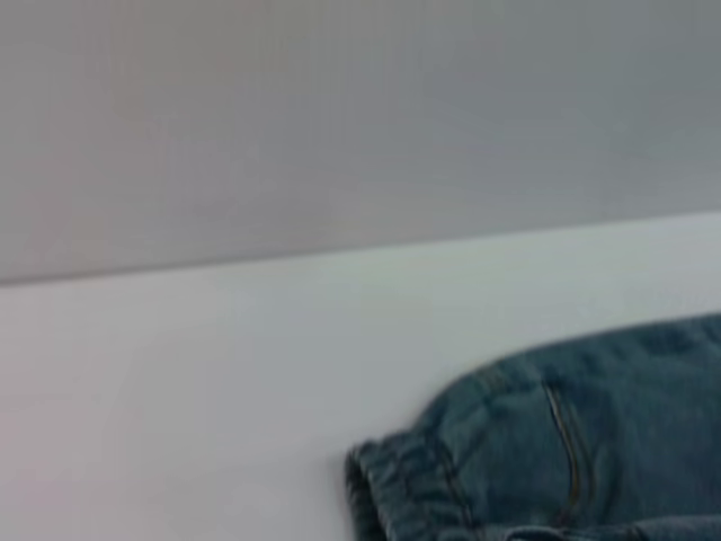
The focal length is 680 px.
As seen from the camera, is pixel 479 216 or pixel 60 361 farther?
pixel 479 216

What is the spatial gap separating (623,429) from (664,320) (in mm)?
92

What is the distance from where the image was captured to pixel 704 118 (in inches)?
17.89

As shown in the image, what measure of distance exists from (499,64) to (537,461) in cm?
21.5

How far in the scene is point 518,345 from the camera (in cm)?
39.2

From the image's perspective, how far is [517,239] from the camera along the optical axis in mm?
471

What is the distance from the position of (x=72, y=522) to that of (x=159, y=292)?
14.0 cm

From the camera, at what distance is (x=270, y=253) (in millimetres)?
442

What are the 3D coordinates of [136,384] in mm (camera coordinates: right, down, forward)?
(-111, 57, 355)

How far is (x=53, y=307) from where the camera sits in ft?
1.283

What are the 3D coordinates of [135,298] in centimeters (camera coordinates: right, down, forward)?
(-12.5, 1.4, 39.9)

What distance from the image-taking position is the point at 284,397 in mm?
354

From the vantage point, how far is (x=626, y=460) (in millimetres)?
338

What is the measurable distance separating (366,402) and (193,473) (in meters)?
0.092

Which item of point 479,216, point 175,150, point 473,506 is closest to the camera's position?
point 473,506

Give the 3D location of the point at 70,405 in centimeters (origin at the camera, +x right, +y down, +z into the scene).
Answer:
(-14.1, 6.6, 34.5)

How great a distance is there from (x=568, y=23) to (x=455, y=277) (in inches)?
6.26

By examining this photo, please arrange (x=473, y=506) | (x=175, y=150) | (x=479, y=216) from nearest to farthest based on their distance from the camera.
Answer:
(x=473, y=506) → (x=175, y=150) → (x=479, y=216)

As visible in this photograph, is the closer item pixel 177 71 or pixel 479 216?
pixel 177 71

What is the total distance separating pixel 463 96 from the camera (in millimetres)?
396

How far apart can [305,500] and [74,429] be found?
0.387 feet

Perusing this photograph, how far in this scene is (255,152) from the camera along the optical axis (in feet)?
1.276
